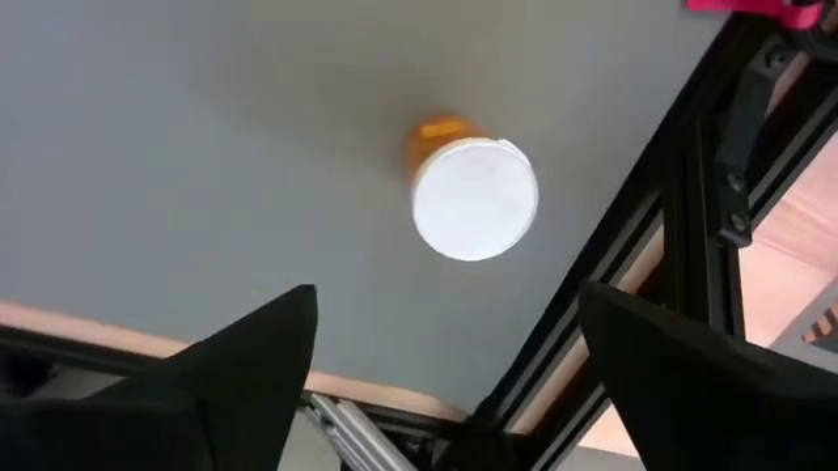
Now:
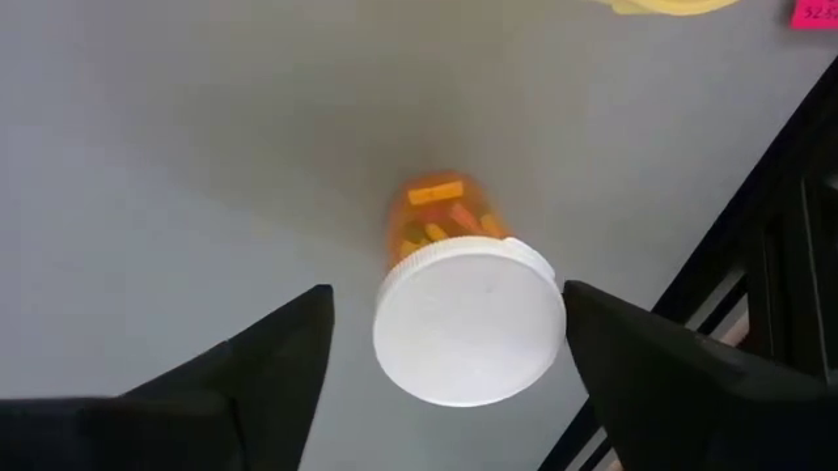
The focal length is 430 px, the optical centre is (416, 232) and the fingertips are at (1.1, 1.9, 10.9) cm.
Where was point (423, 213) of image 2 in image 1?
[434, 142]
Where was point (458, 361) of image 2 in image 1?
[470, 226]
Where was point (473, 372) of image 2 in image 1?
[479, 228]
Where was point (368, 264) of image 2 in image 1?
[390, 187]
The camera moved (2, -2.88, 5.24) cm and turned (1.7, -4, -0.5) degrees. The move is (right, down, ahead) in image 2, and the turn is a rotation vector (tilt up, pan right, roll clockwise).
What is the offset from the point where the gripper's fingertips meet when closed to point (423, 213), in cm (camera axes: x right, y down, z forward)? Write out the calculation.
Match in image 1: (434, 142)
Lens distortion: small
With the camera's turn undone = (434, 142) rotated by (-1.7, 4, 0.5) degrees = (465, 155)
Disparity in y = 155 - 213 = -58 px
Pixels from centre = 155 - 232 = -77 px
Depth = (focal length * move down - pixels from centre * move ahead) / disparity = (430 * (-2.88) - (-77) * 5.24) / (-58) = (-1238.4 - (-403.48)) / (-58) = -834.92 / (-58) = 14.4 cm
Right of the camera = (x - centre x) * depth / focal length = (423 - 416) * 14.4 / 430 = 0.2 cm
Down from the camera = (y - centre y) * depth / focal length = (213 - 232) * 14.4 / 430 = -0.6 cm
Offset = (right, down, depth) - fingertips = (0.2, -0.6, 14.4) - (1.1, 1.9, 10.9) = (-0.9, -2.5, 3.5) cm
Is that point where the fingertips would close? no
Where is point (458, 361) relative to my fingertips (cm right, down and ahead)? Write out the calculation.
Match in image 1: (470, 226)
Lens distortion: small
With the camera's turn undone = (470, 226) rotated by (-1.7, 4, 0.5) degrees = (501, 239)
Disparity in y = 239 - 361 = -122 px
Pixels from centre = 239 - 232 = 7 px
Depth = (focal length * move down - pixels from centre * move ahead) / disparity = (430 * (-2.88) - 7 * 5.24) / (-122) = (-1238.4 - 36.68) / (-122) = -1275.08 / (-122) = 10.5 cm
Right of the camera = (x - centre x) * depth / focal length = (458 - 416) * 10.5 / 430 = 1.0 cm
Down from the camera = (y - centre y) * depth / focal length = (361 - 232) * 10.5 / 430 = 3.1 cm
Offset = (right, down, depth) - fingertips = (1.0, 3.1, 10.5) - (1.1, 1.9, 10.9) = (-0.1, 1.2, -0.4) cm
Is that point where the fingertips would close? maybe
